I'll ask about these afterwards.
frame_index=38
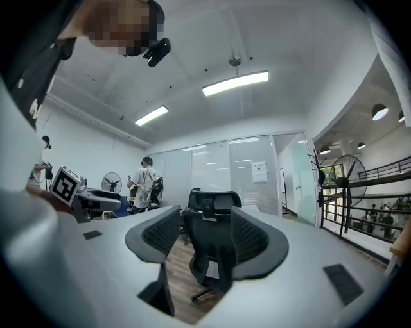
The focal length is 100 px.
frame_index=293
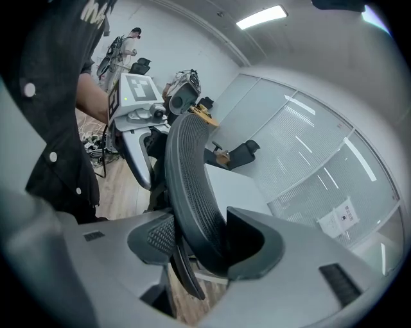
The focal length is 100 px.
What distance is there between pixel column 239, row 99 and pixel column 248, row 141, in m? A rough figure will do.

About 1.5 m, straight-line.

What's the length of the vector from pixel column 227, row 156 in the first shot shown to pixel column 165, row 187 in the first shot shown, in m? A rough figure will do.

2.3 m or so.

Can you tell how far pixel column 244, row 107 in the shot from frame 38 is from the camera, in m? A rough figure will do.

Estimated at 2.6 m.

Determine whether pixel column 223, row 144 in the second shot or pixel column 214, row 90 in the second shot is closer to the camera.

Closer: pixel column 223, row 144 in the second shot

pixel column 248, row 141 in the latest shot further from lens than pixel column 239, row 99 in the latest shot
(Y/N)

N

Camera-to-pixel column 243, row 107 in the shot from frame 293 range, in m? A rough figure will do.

2.1 m.

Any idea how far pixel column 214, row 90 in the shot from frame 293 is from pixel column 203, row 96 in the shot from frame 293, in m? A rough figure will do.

Around 0.5 m.

